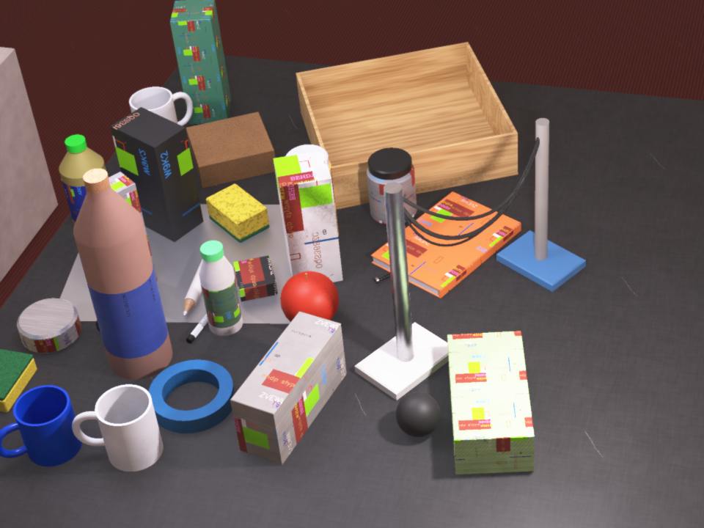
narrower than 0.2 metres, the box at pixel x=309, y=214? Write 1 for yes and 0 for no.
1
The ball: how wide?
approximately 0.06 metres
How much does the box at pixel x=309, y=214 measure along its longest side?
approximately 0.17 metres
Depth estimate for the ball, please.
approximately 1.67 metres
